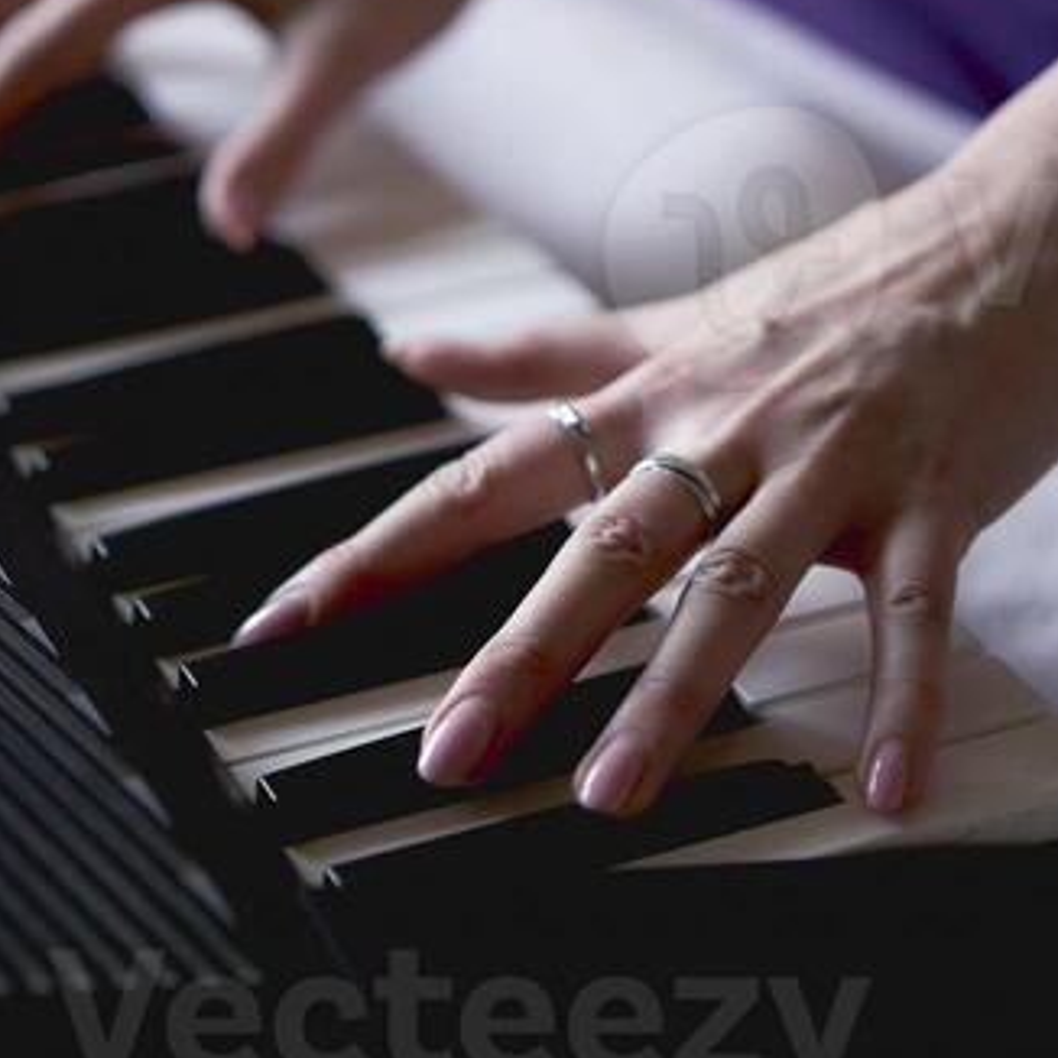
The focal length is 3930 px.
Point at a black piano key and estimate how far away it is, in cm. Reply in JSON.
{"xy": [569, 845], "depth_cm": 62.2}
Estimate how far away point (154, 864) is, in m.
0.599
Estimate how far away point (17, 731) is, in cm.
62.4
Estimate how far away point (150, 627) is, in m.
0.667
